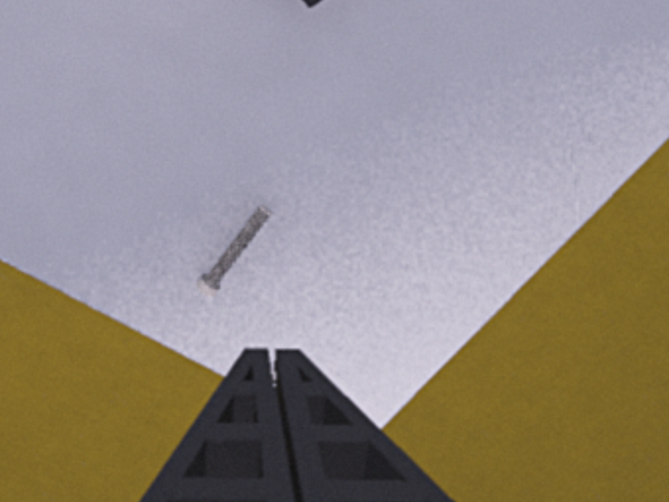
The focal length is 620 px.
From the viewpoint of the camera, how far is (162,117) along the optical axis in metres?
0.215

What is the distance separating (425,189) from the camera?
9.59 inches

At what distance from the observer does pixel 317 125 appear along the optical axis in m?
0.225

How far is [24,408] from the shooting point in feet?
3.452

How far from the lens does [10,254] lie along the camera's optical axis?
22.8 cm

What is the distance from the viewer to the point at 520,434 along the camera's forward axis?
4.047 ft

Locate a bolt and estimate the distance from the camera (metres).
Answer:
(233, 252), 0.235 metres

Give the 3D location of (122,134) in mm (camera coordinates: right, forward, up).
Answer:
(-76, 215, 42)

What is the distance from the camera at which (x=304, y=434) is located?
0.086 meters

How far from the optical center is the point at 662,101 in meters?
0.242

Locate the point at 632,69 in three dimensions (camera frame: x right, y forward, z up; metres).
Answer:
(0.099, 0.235, 0.062)
